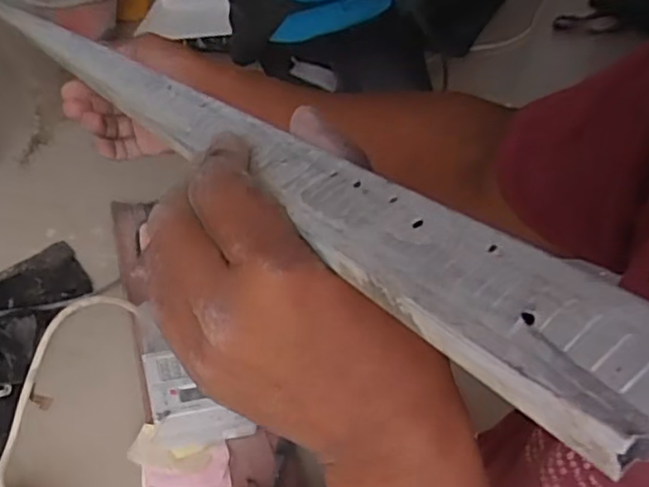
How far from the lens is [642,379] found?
0.406ft

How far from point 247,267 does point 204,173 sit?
0.128 ft

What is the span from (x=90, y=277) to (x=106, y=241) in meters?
0.097

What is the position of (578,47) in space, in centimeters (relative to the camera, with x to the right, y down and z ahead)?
(63.8, -48.1, 191.3)

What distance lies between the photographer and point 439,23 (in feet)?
4.363

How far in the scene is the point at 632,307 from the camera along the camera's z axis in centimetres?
13.4

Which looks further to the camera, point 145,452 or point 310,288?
point 145,452

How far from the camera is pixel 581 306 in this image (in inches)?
5.44

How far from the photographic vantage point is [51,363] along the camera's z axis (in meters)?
0.944

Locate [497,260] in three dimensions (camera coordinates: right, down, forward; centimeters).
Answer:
(3.9, 0.5, 16.1)

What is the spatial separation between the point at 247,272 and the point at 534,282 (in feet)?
0.286

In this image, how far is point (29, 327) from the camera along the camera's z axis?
92.1 cm

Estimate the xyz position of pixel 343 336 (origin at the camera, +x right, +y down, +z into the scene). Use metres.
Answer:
(0.005, 0.031, 0.209)

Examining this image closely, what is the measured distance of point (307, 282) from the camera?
20.3cm

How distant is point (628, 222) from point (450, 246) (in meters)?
0.188

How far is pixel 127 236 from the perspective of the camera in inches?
43.43

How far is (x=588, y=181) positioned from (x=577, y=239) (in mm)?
36

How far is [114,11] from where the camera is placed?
168.8 cm

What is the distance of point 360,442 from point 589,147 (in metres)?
0.200
